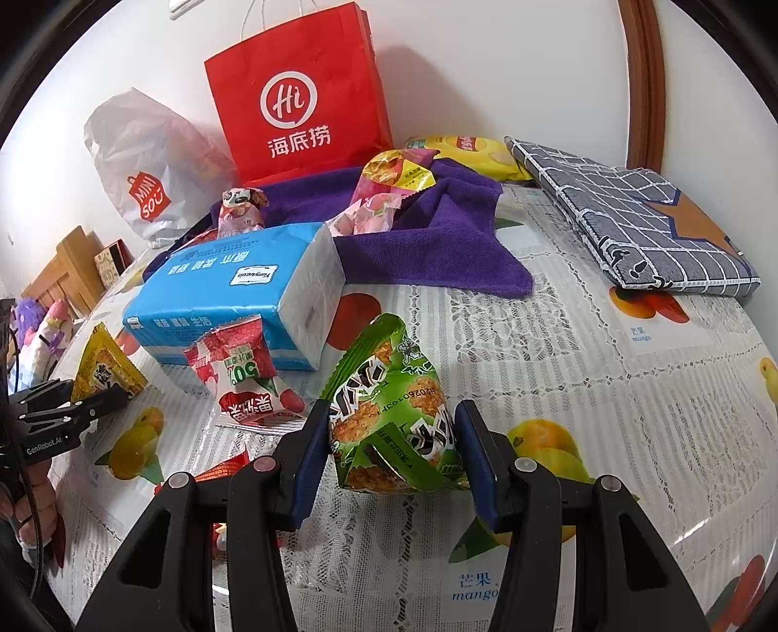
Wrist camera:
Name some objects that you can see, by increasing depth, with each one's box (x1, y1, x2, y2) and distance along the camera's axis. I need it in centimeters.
red candy packet: [154, 449, 251, 495], 11.2 cm
red candy packet: [185, 316, 306, 426], 12.3 cm
blue tissue pack: [124, 222, 345, 370], 14.2 cm
purple towel: [263, 159, 532, 298], 19.1 cm
pink snack packet: [328, 193, 405, 237], 22.2 cm
pink snack packet: [218, 188, 268, 239], 28.5 cm
yellow plastic package: [407, 136, 532, 181], 33.6 cm

